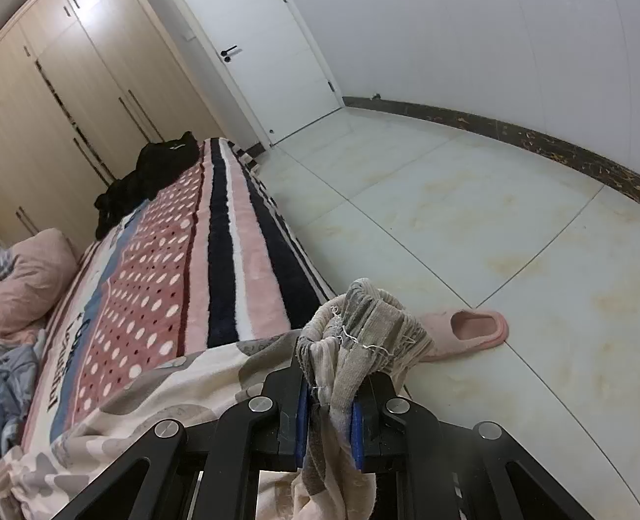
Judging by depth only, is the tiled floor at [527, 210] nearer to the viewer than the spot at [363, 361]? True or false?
False
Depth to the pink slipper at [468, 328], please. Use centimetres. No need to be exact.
Approx. 63 centimetres
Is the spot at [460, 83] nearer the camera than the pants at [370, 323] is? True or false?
False
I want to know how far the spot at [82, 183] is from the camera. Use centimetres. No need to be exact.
Approx. 163 centimetres
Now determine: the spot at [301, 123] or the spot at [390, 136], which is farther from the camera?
The spot at [301, 123]
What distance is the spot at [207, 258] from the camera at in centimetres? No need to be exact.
Approx. 36 centimetres
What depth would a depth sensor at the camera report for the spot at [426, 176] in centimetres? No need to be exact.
Approx. 122 centimetres
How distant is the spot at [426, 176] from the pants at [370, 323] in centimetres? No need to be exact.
Approx. 126 centimetres
